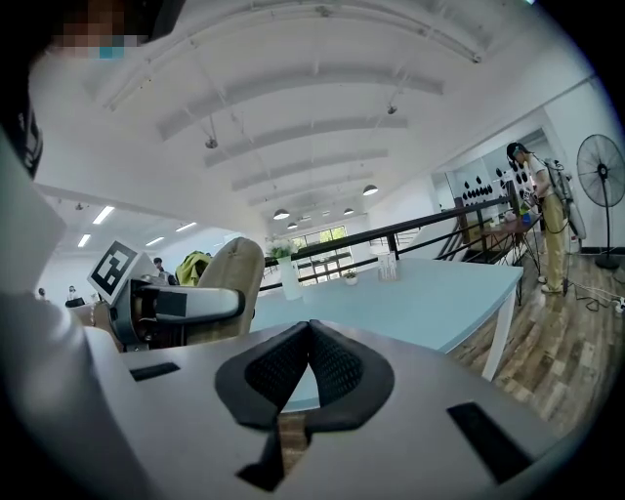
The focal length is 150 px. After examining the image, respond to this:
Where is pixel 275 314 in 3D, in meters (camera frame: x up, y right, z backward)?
(-0.310, -0.159, -0.617)

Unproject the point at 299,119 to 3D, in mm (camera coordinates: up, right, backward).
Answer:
(2762, -259, -2626)

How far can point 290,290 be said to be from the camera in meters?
0.763

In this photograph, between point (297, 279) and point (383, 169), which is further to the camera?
point (383, 169)

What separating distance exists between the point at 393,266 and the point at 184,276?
1.300 metres

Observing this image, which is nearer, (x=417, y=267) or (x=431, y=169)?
(x=417, y=267)

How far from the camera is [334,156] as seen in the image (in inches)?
162.80

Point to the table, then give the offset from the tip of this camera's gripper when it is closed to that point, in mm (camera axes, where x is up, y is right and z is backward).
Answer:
(438, 293), offset (-110, 447, -294)

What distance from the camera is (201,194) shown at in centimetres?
307.9

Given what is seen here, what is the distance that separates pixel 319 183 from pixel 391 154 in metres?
2.771

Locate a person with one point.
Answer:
[547, 211]

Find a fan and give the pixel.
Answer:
[600,170]

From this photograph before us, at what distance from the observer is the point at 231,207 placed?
4.488 metres

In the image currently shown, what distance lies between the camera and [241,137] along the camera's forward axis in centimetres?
257.6

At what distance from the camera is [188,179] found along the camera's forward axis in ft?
8.446

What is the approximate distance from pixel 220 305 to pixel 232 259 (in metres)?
0.052

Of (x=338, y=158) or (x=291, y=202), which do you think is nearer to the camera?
(x=338, y=158)

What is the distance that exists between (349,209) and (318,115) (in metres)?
4.682

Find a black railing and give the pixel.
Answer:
(430,234)

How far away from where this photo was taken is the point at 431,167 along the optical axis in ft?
9.761

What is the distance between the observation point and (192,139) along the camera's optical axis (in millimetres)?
2046
